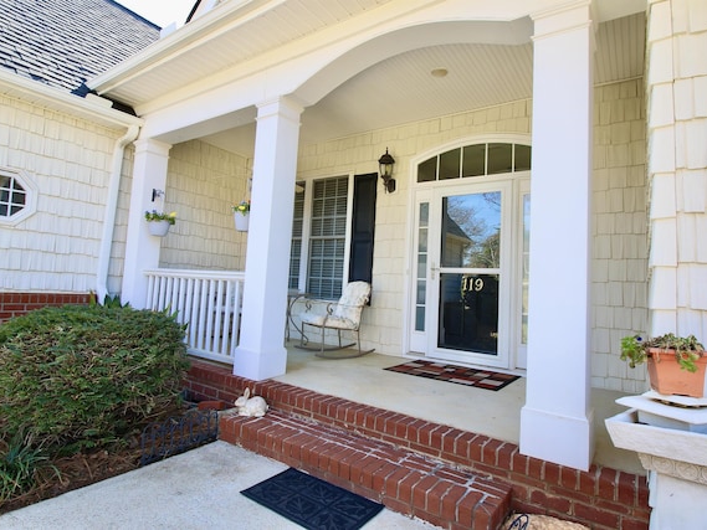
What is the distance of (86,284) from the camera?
4.38m

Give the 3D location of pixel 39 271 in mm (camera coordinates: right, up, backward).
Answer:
(-3225, -64, -4031)

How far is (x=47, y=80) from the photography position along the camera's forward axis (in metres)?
3.91

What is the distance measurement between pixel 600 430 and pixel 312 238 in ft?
12.8

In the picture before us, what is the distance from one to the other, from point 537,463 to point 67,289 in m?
4.64

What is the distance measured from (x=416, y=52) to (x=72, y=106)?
3490 millimetres

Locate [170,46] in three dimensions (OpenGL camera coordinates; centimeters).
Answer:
(-163, 195, -353)

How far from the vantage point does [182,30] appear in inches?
133

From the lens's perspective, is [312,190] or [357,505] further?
[312,190]

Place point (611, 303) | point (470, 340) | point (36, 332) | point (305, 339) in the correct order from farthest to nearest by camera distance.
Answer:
point (305, 339)
point (470, 340)
point (611, 303)
point (36, 332)

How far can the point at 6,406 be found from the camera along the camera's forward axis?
2282mm

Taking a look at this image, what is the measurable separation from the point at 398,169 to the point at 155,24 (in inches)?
241

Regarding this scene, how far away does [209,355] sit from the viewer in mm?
3820

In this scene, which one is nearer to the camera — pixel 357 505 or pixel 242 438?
pixel 357 505

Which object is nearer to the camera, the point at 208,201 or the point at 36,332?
the point at 36,332

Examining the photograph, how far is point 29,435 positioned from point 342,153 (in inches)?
164

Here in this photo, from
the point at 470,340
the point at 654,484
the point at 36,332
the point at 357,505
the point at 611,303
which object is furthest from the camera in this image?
the point at 470,340

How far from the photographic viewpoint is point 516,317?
387 cm

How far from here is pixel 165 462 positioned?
2.38 meters

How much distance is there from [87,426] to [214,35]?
308 cm

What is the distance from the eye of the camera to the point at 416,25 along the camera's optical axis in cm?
262

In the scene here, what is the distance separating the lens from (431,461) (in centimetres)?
220

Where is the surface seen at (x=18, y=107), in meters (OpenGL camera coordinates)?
(-3.29, 1.55, -3.85)
